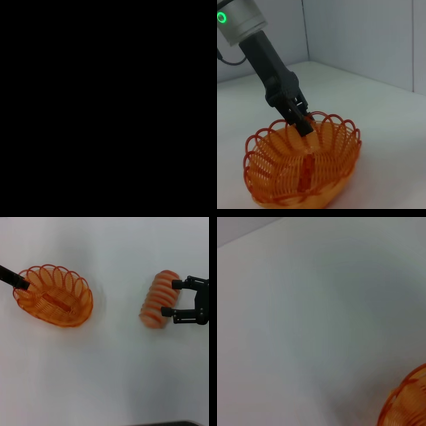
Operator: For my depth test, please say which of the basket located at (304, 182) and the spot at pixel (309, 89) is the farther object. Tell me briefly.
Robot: The spot at pixel (309, 89), it's more distant.
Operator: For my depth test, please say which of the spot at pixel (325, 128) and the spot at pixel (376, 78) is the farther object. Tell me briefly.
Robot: The spot at pixel (376, 78), it's more distant.
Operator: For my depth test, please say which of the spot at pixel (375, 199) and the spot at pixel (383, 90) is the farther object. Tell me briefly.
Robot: The spot at pixel (383, 90), it's more distant.
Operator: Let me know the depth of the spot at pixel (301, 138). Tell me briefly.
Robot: Looks like 0.418 m.
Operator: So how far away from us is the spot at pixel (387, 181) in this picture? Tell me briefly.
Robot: Depth: 0.397 m.
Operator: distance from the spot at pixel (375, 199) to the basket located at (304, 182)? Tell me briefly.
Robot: Approximately 0.076 m.
